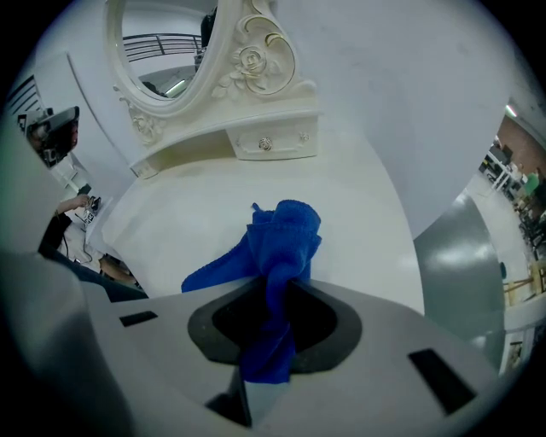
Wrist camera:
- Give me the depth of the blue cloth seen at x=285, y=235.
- about 0.102 metres
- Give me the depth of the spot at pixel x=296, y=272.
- about 0.096 metres
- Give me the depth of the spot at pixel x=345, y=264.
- about 0.113 metres
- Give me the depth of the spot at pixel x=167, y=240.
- about 0.175 metres
